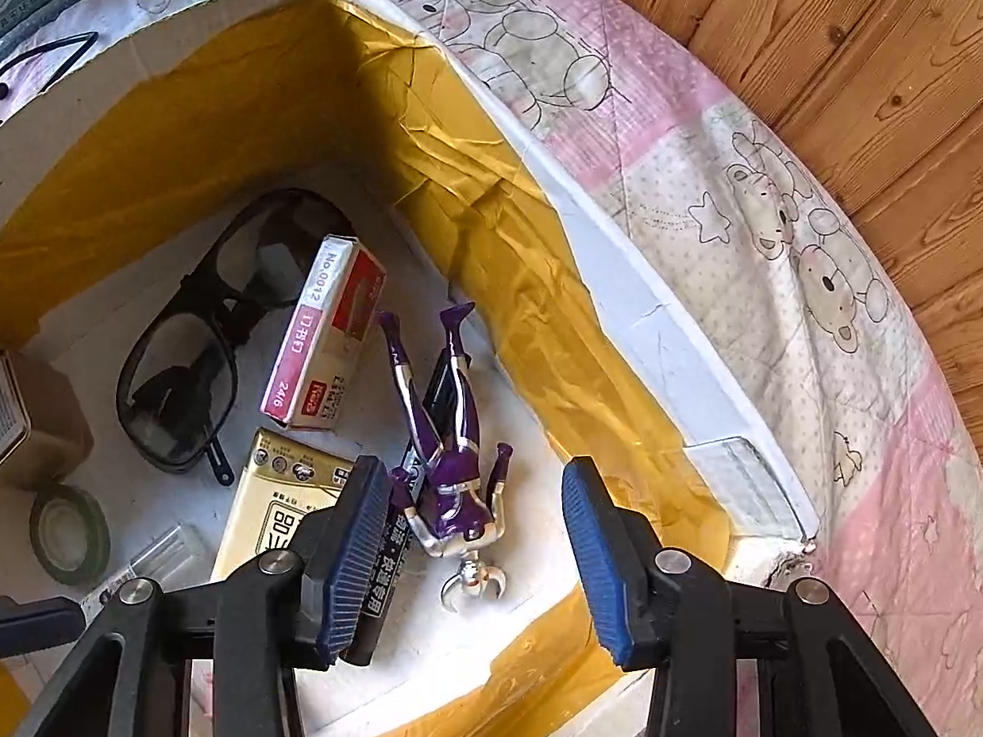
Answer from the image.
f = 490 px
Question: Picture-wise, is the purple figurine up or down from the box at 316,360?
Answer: down

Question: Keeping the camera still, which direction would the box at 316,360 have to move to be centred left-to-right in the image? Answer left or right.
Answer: right

